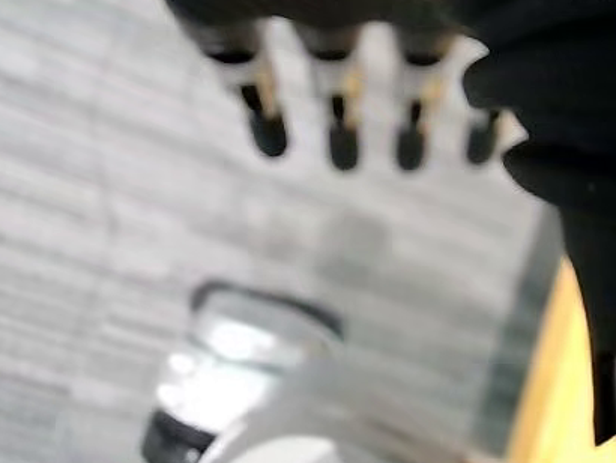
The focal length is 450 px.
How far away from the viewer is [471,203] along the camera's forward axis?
0.63 metres

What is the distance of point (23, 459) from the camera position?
51.3 cm

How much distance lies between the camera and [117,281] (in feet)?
1.79

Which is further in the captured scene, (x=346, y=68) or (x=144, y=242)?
(x=144, y=242)

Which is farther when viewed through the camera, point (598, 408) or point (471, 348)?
point (471, 348)

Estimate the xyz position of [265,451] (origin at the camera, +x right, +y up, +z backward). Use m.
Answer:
(-0.015, -0.077, -0.158)

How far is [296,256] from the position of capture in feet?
1.91

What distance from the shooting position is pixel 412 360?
0.58 m

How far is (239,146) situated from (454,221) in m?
0.31

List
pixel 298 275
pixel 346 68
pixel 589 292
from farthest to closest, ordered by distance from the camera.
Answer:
pixel 298 275 → pixel 346 68 → pixel 589 292

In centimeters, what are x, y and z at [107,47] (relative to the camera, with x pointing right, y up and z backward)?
(-23.0, 21.3, -57.4)

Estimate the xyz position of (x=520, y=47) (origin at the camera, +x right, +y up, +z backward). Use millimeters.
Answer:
(30, 26, -63)

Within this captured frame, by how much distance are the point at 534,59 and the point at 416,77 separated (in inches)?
3.29

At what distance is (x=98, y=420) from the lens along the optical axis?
1.730 feet

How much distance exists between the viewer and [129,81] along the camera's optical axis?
0.58 metres

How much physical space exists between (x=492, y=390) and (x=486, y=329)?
8.2 cm

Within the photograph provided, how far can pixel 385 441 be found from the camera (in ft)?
0.53

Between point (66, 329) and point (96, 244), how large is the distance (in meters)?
0.10

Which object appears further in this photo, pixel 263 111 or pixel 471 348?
pixel 471 348

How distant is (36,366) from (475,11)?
1.918 ft

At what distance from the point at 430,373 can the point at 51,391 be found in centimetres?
44.7

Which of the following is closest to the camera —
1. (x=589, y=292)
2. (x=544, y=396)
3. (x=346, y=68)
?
(x=589, y=292)

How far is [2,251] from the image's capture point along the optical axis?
530mm
